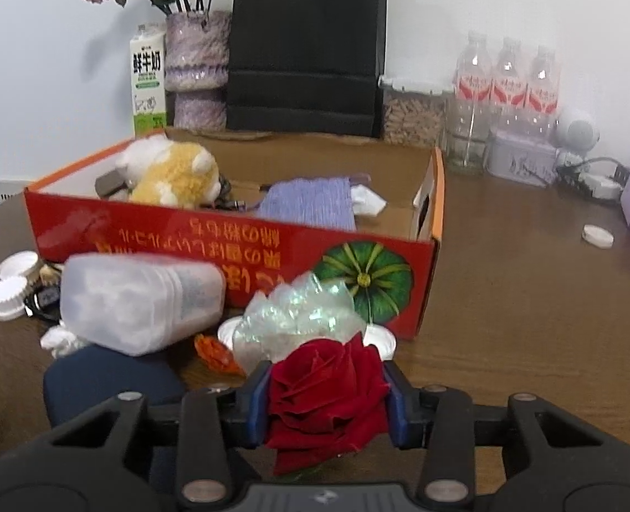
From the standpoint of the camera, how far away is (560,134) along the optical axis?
593mm

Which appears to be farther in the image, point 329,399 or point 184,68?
point 184,68

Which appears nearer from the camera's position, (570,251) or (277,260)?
(277,260)

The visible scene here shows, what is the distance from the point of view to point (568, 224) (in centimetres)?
43.6

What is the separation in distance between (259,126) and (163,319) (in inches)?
21.58

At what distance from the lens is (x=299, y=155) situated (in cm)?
44.7

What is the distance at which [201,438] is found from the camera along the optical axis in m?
0.071

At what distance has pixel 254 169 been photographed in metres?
0.470

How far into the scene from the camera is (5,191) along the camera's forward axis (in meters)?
1.086

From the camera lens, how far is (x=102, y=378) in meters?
0.176

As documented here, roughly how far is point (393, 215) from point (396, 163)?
0.183ft

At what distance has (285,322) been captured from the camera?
184 millimetres

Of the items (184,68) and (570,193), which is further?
(184,68)

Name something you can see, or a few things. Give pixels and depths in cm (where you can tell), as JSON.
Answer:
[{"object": "red cardboard box", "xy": [237, 250], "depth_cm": 24.7}, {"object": "clear plastic jar", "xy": [140, 302]}, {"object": "plush toy", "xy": [172, 178], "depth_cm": 33.4}, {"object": "crinkled wrapper", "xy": [299, 316], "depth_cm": 18.6}, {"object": "purple cloth", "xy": [310, 201], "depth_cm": 37.6}, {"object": "dark blue pouch", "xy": [104, 382], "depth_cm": 17.4}]

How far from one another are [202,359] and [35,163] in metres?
1.143

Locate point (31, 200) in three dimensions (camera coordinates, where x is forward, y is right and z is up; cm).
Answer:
(28.2, -23.5, 4.9)

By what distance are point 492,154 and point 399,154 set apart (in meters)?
0.251

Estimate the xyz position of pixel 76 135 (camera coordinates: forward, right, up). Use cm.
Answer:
(92.1, -62.8, 32.1)
